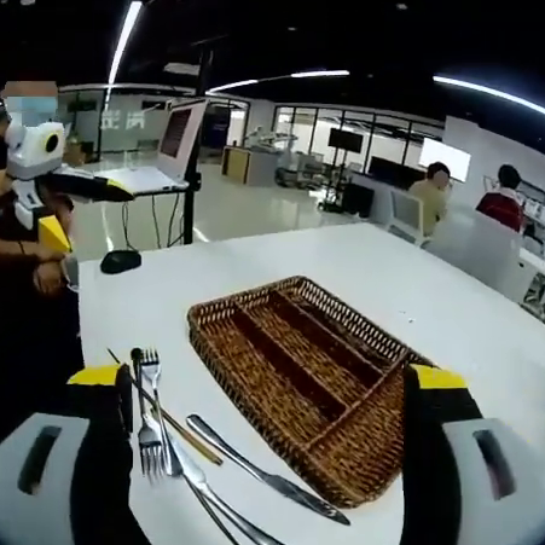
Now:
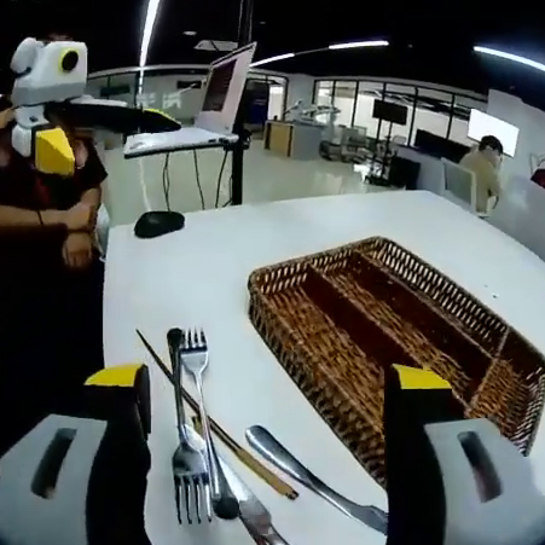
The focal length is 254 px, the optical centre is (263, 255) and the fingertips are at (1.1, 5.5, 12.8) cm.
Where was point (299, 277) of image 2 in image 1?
[228, 310]
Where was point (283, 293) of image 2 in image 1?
[216, 322]
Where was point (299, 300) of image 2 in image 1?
[228, 328]
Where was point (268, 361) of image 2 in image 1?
[202, 371]
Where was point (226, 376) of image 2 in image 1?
[173, 381]
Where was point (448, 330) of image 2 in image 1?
[346, 352]
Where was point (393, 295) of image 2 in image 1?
[304, 324]
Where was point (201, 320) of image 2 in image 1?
[154, 342]
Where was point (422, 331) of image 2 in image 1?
[326, 352]
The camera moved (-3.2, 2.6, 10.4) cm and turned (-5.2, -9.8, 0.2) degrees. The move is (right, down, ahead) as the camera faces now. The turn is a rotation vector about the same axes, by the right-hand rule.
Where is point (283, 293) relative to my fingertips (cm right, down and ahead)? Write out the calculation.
Match in image 1: (216, 322)
Lens distortion: too large to triangulate
Depth by eye: about 32.1 cm
Right of the camera = (x - centre x) * depth / focal length = (283 - 263) * 32.1 / 254 = 2.5 cm
Down from the camera = (y - centre y) * depth / focal length = (293 - 255) * 32.1 / 254 = 4.8 cm
From the fingertips = (right, down, depth) - fingertips = (2.5, 4.8, 32.1) - (1.1, 5.5, 12.8) = (1.4, -0.7, 19.3) cm
If I closed now, would that point be between the fingertips? no
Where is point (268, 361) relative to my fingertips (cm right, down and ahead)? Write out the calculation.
Match in image 1: (202, 371)
Lens distortion: too large to triangulate
Depth by eye: about 24.1 cm
Right of the camera: about 0.6 cm
Down from the camera: about 10.7 cm
From the fingertips = (right, down, depth) - fingertips = (0.6, 10.7, 24.1) - (1.1, 5.5, 12.8) = (-0.5, 5.2, 11.3) cm
If I closed now, would that point be between the fingertips? no
